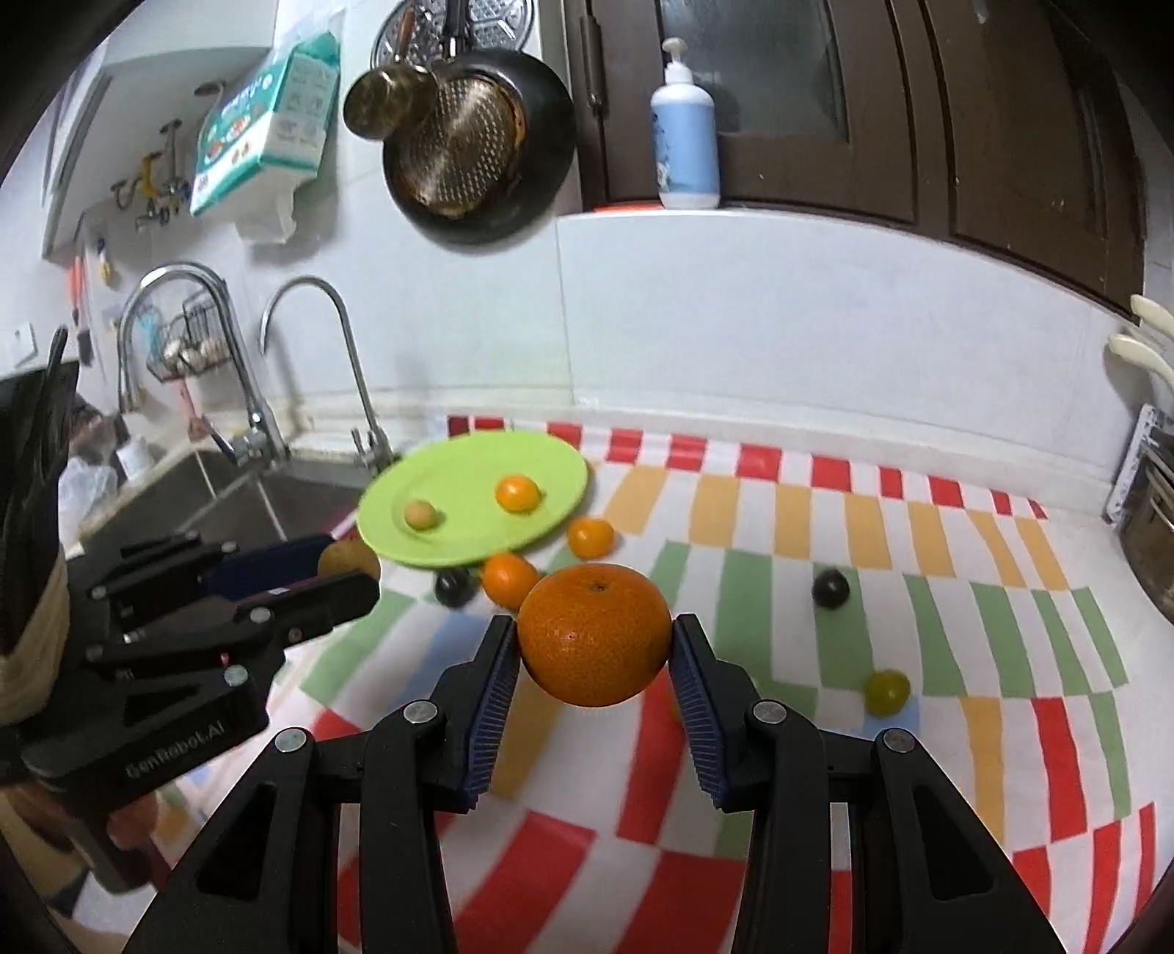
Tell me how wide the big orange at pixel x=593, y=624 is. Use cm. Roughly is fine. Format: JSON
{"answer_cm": 4}

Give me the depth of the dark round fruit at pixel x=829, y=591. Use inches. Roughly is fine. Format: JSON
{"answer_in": 10}

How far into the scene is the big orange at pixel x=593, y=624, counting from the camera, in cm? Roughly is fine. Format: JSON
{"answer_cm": 10}

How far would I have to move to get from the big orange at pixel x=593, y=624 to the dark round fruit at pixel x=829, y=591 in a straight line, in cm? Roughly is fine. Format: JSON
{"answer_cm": 23}

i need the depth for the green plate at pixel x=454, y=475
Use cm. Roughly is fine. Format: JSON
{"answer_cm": 44}

